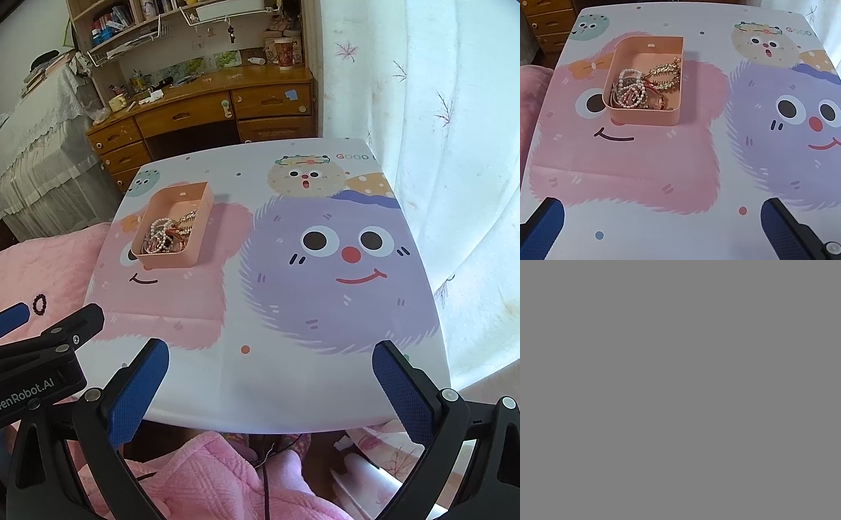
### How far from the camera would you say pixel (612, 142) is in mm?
382

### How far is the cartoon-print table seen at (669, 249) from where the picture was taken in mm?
304

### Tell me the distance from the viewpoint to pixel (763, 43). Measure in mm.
515

